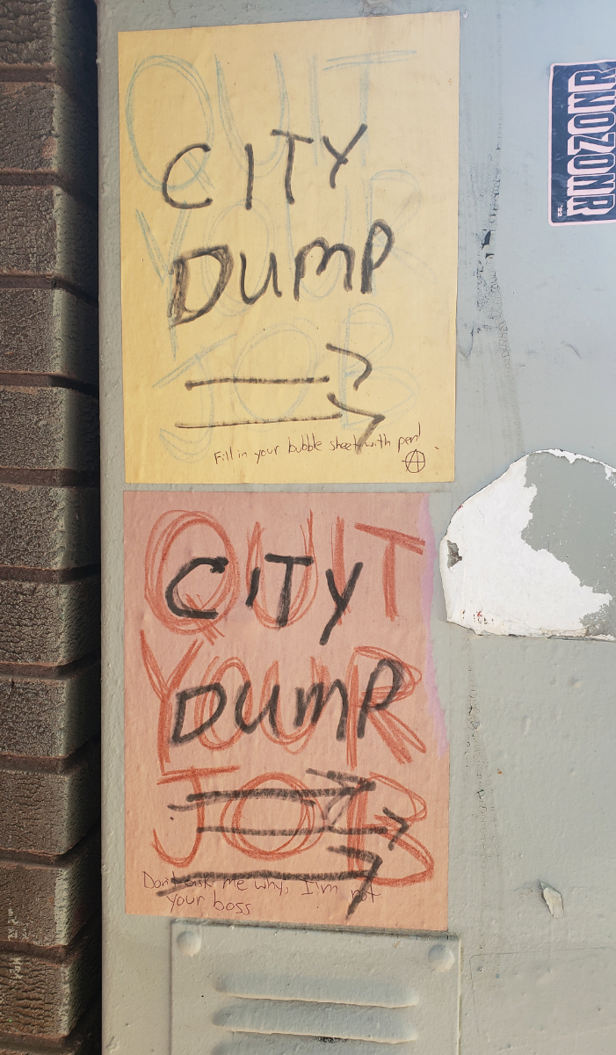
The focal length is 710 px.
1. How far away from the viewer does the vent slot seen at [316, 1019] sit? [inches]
Close to 17.9 inches.
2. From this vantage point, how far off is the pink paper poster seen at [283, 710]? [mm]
The camera is 463 millimetres from the pink paper poster seen at [283, 710].
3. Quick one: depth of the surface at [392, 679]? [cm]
45.6 centimetres.
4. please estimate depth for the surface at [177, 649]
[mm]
468 millimetres, roughly.
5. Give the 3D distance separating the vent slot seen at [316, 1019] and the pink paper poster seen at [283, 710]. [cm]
Around 19.6 centimetres, point to point.
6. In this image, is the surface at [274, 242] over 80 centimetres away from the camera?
No.
